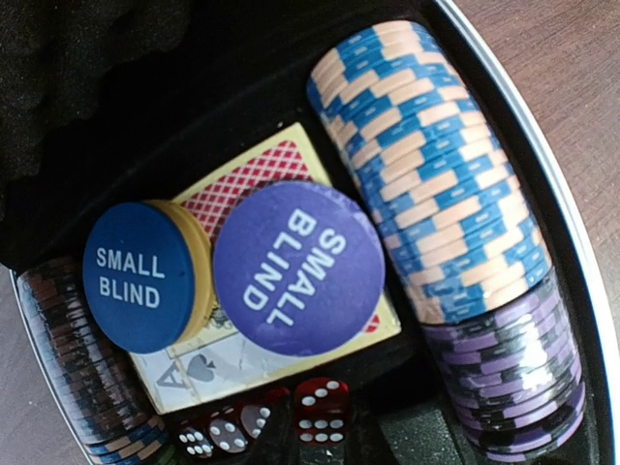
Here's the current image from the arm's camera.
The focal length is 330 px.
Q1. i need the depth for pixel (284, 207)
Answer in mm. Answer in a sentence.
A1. The distance from the camera to pixel (284, 207) is 83 mm.

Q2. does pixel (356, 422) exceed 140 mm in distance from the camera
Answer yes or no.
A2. No.

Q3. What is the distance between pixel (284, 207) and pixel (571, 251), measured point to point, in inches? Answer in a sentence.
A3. Pixel (284, 207) and pixel (571, 251) are 3.1 in apart.

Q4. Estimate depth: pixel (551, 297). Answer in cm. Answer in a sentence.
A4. Measured from the camera, pixel (551, 297) is 6.1 cm away.

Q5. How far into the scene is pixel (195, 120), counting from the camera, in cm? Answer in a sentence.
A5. Looking through the camera, pixel (195, 120) is about 7.8 cm away.

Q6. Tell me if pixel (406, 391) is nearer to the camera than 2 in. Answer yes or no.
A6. No.

